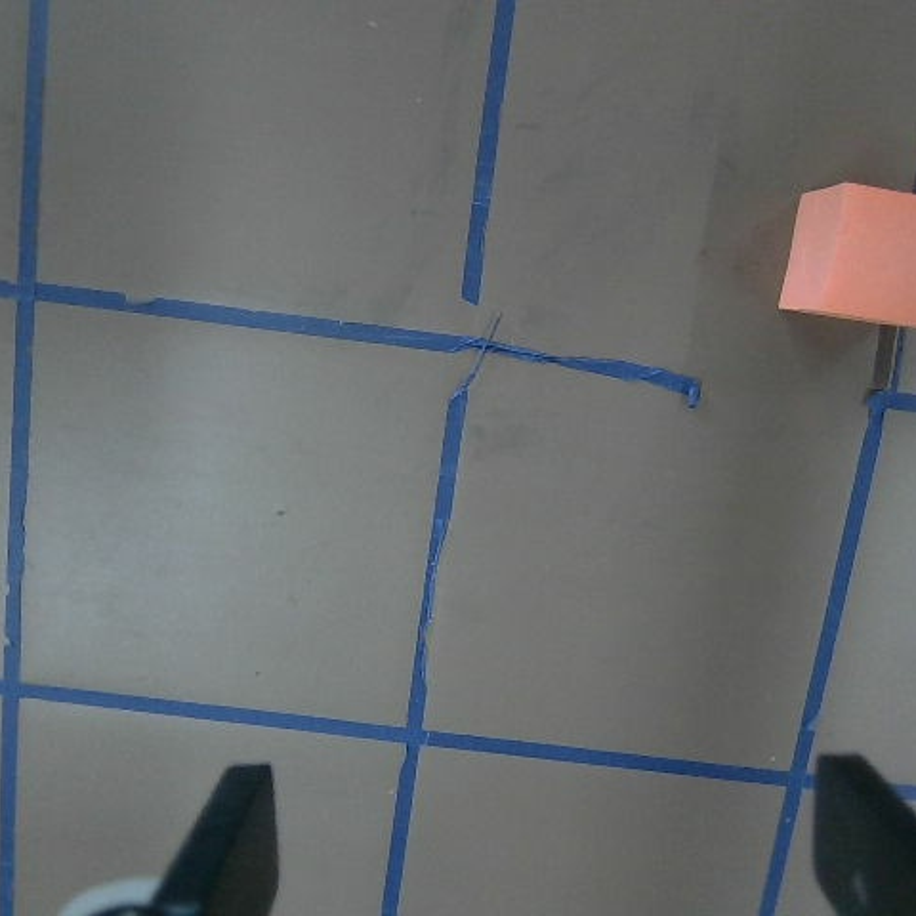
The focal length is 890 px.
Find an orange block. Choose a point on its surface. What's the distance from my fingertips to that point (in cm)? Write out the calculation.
Where the fingertips would meet: at (539, 779), depth ≈ 16.0 cm
Orange block: at (871, 247), depth ≈ 42.7 cm
Forward = object depth − fingertip depth = 42.7 − 16.0 = 26.7 cm
Right of the fingertips ≈ 18.1 cm
Down from the fingertips ≈ -16.1 cm
Straight-line distance = √(forward² + right² + down²) = √(26.7² + 18.1² + (-16.1)²) = 36.1 cm
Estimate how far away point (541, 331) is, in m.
0.491
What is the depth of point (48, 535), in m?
0.512
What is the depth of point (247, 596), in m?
0.520
